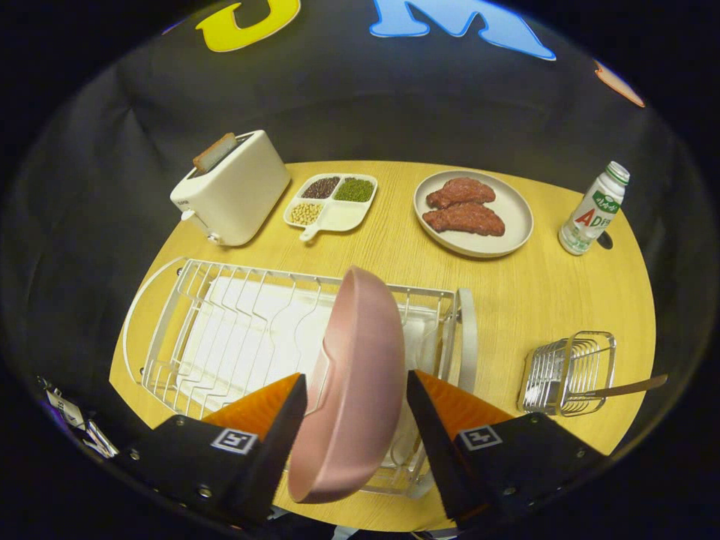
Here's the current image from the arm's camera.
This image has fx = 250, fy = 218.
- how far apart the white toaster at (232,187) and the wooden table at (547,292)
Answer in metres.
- It comes to 0.517 metres.
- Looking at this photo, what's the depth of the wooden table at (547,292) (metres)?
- Maybe 0.277 metres.
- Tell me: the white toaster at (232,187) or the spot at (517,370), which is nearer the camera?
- The spot at (517,370).
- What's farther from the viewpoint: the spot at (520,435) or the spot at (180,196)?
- The spot at (180,196), it's more distant.
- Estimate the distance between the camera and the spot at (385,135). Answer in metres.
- 0.457 metres from the camera.
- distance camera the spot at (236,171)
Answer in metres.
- Depth: 0.339 metres.
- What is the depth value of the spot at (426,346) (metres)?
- Roughly 0.264 metres.
